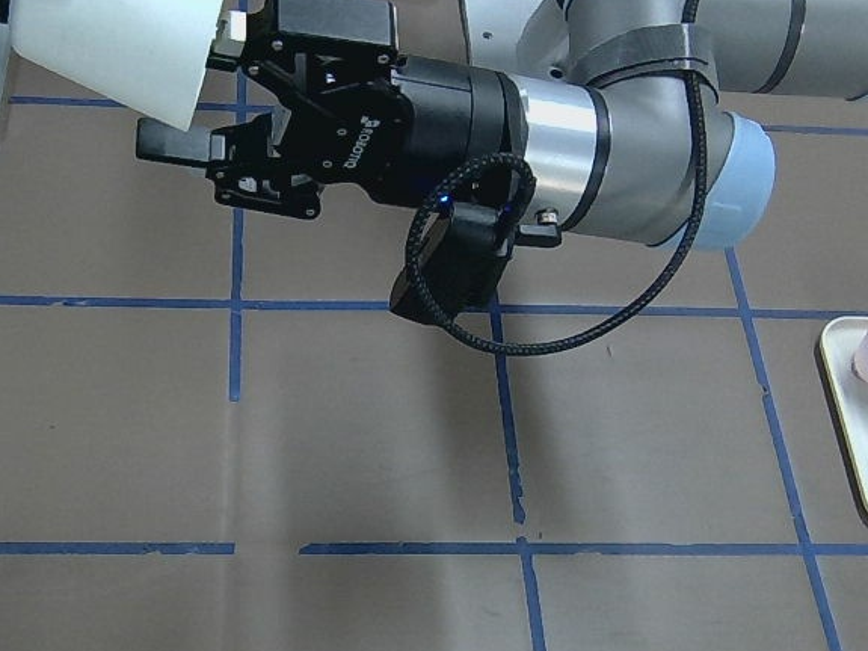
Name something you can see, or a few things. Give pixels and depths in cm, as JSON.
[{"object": "white plastic cup", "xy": [139, 24], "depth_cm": 43.9}]
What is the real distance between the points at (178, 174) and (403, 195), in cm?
55.6
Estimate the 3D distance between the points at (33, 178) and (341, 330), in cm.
34.5
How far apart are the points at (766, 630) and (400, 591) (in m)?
0.293
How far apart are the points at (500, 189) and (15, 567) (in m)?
0.511
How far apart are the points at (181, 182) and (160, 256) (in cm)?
8.8
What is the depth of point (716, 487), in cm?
90.3
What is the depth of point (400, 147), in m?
0.506
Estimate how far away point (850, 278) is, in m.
1.023
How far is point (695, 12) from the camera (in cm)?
56.5
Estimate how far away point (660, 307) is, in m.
0.999
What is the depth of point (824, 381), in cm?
95.2
